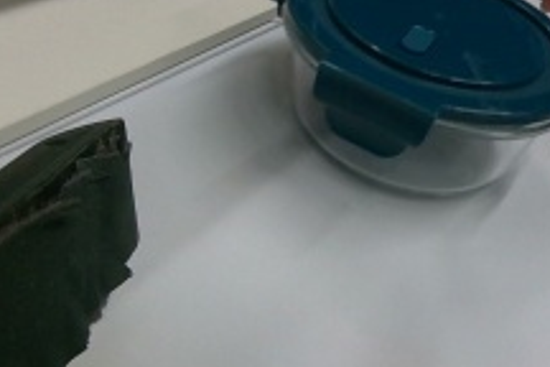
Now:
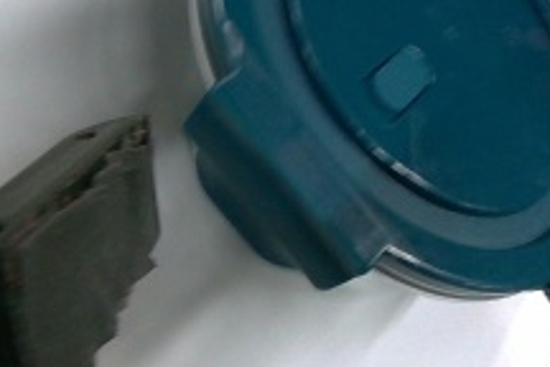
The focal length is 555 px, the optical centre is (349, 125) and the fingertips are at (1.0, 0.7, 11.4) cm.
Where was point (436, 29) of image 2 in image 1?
[428, 14]
